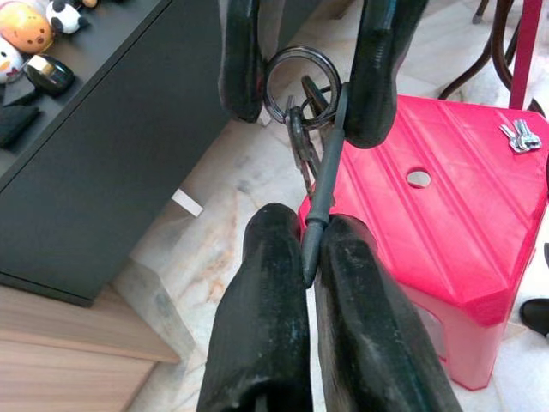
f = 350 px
1. Need depth of pixel (245,48) from the camera. I need it in centimeters. A rough figure will do.
10 centimetres
2. Distance from pixel (18,373) to pixel (168,302) in centimeters? A rough figure will do.
46 centimetres
3. camera to pixel (428,273) distance pls
I need it in centimeters. A rough figure will do.
38 centimetres
